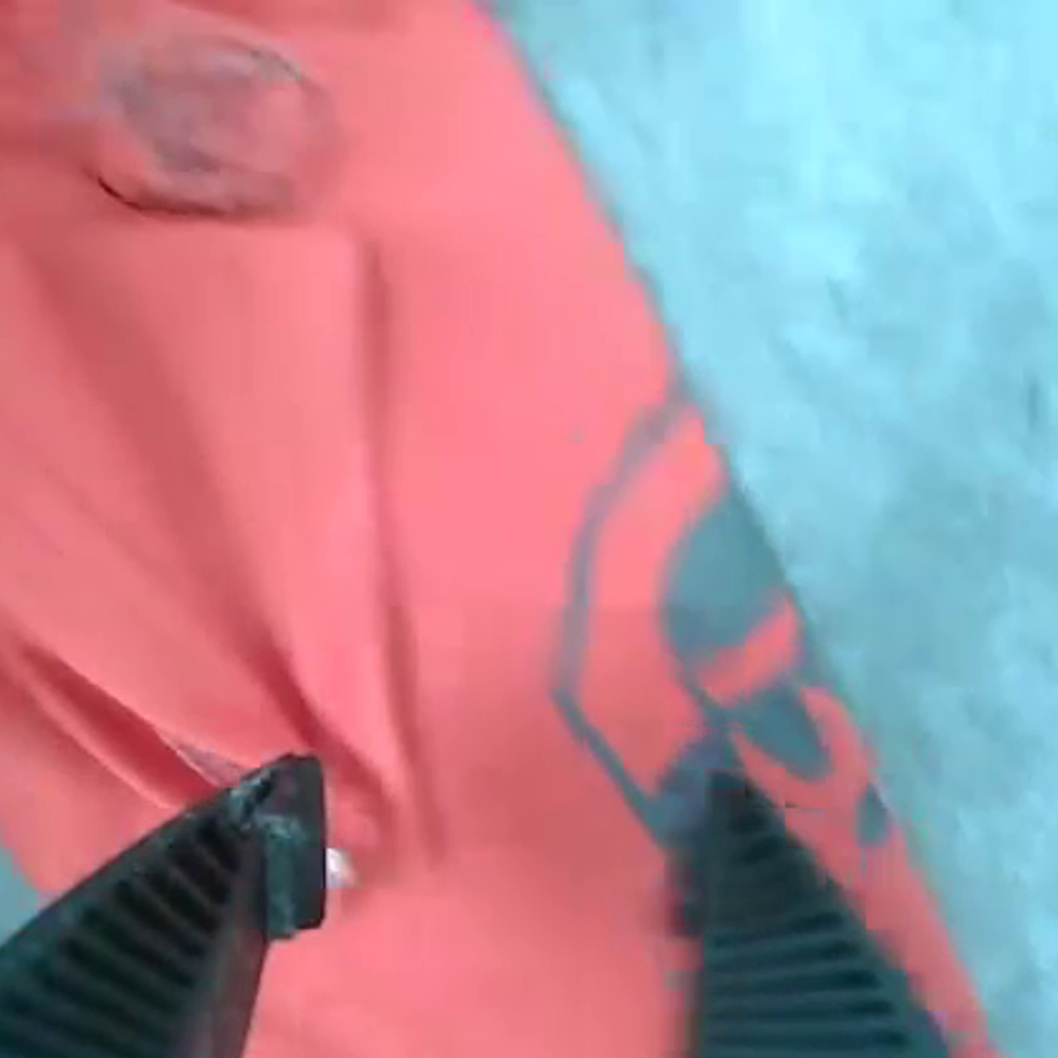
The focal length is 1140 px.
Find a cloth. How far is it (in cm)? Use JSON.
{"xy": [188, 372], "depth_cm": 16.9}
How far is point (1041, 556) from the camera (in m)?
0.190
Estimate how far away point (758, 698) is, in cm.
19.2
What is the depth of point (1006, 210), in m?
0.173
